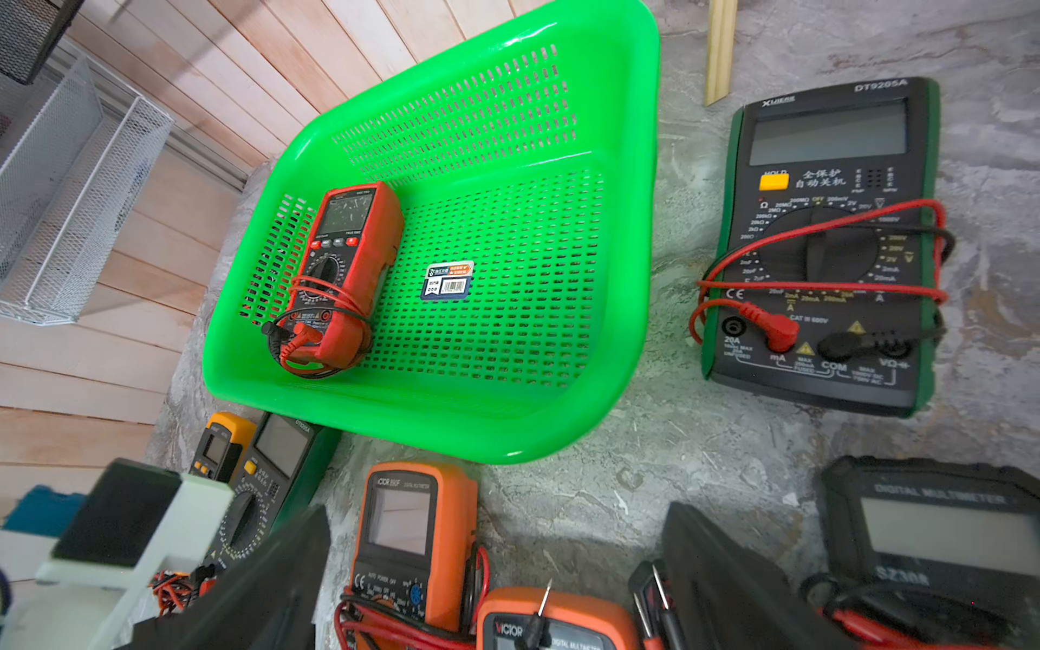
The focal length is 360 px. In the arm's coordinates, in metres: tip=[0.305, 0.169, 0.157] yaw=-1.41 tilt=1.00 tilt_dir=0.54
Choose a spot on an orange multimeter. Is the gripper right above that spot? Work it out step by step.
Orange multimeter: pixel (411, 534)
Spot straight below the gripper: (627, 515)
Gap right in the image ≈ -0.118 m
Gap up in the image ≈ -0.012 m
Image right, in the arm's axes = (cos(yaw), sin(yaw)) = (cos(-1.41), sin(-1.41)) = (0.160, -0.987)
Image up, in the arm's axes = (-sin(yaw), cos(yaw)) = (0.987, 0.160)
Move = gap right × image right + gap up × image up = -0.118 × (0.160, -0.987) + (-0.012) × (0.987, 0.160) = (-0.031, 0.115) m
Goal = tip + move = (0.305, 0.169) + (-0.031, 0.115) = (0.274, 0.284) m
Length of the move = √((-0.031)² + 0.115²) = 0.119 m
Lined up (within 0.02 m)? 0.119 ≥ 0.02, so no
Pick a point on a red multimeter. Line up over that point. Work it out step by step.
Red multimeter: pixel (338, 271)
Spot straight below the gripper: (627, 515)
Gap right in the image ≈ -0.216 m
Gap up in the image ≈ 0.183 m
Image right, in the arm's axes = (cos(yaw), sin(yaw)) = (cos(-1.41), sin(-1.41)) = (0.160, -0.987)
Image up, in the arm's axes = (-sin(yaw), cos(yaw)) = (0.987, 0.160)
Move = gap right × image right + gap up × image up = -0.216 × (0.160, -0.987) + 0.183 × (0.987, 0.160) = (0.146, 0.242) m
Goal = tip + move = (0.305, 0.169) + (0.146, 0.242) = (0.451, 0.411) m
Length of the move = √(0.146² + 0.242²) = 0.283 m
Lined up before the move (within 0.02 m)? 0.283 ≥ 0.02, so no
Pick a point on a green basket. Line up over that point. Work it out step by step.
Green basket: pixel (647, 224)
Spot straight below the gripper: (627, 515)
Gap right in the image ≈ 0.045 m
Gap up in the image ≈ 0.108 m
Image right, in the arm's axes = (cos(yaw), sin(yaw)) = (cos(-1.41), sin(-1.41)) = (0.160, -0.987)
Image up, in the arm's axes = (-sin(yaw), cos(yaw)) = (0.987, 0.160)
Move = gap right × image right + gap up × image up = 0.045 × (0.160, -0.987) + 0.108 × (0.987, 0.160) = (0.114, -0.027) m
Goal = tip + move = (0.305, 0.169) + (0.114, -0.027) = (0.419, 0.142) m
Length of the move = √(0.114² + (-0.027)²) = 0.117 m
Lined up before the move (within 0.02 m)? 0.117 ≥ 0.02, so no
